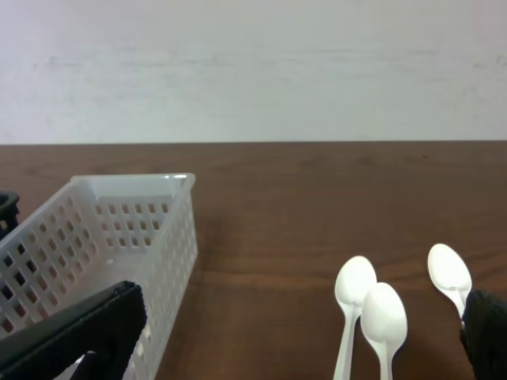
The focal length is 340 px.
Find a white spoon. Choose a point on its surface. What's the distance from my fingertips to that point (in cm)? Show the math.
Where the fingertips would meet: at (300, 314), depth ≈ 9.5 cm
White spoon: at (385, 318), depth ≈ 28.1 cm
Forward = object depth - fingertip depth = 28.1 - 9.5 = 18.6 cm
Right of the fingertips ≈ 6.9 cm
Down from the fingertips ≈ 7.2 cm
Distance = √(forward² + right² + down²) = √(18.6² + 6.9² + 7.2²) = 21.1 cm
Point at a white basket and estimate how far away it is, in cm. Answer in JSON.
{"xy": [108, 235], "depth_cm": 35.2}
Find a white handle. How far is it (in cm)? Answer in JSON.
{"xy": [348, 338], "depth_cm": 27.8}
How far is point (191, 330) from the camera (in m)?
0.289
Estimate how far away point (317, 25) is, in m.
0.519
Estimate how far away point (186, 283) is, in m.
0.329
